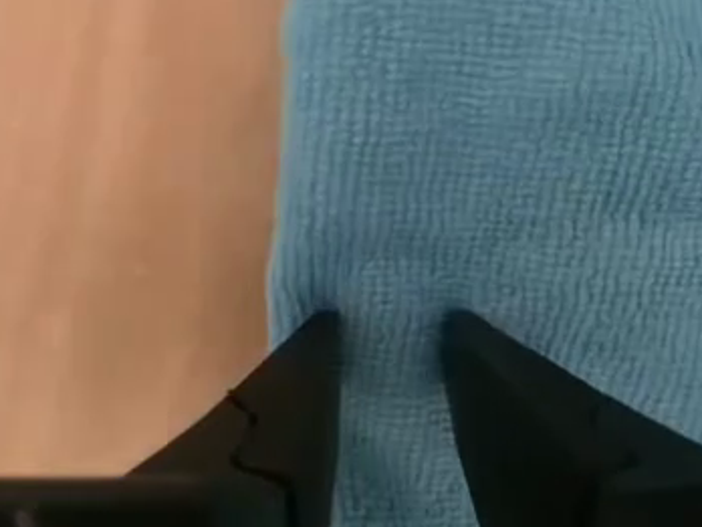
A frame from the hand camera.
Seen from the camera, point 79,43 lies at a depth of 0.099 metres.
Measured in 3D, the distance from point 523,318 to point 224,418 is 0.058 metres.
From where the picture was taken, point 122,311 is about 0.107 metres away.
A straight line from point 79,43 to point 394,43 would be 0.049 metres long.
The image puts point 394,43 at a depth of 0.099 metres.
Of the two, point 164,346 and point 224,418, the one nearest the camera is point 224,418.
